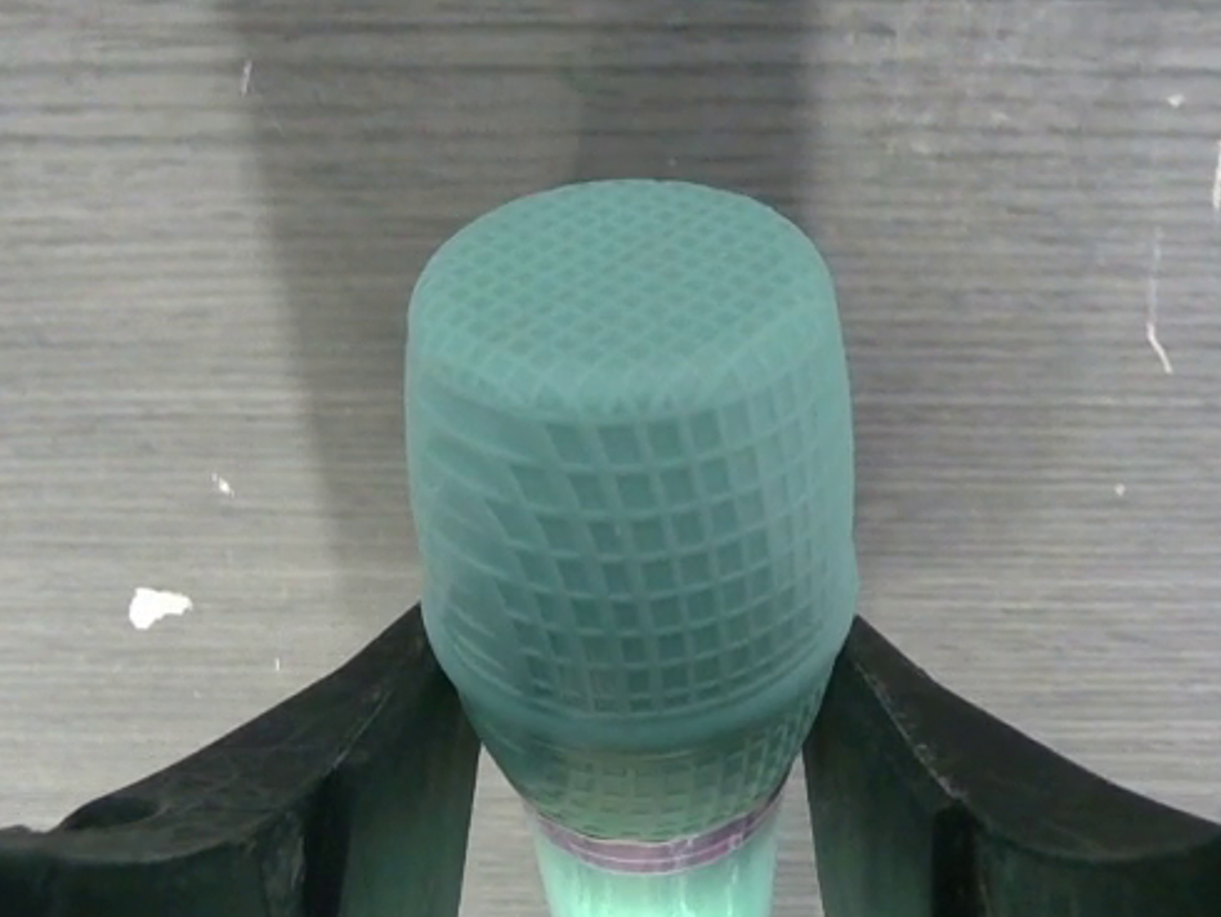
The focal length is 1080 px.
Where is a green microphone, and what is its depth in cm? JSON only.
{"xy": [629, 407], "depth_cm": 8.9}
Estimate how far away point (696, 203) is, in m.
0.105
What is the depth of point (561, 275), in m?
0.097
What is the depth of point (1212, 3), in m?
0.108
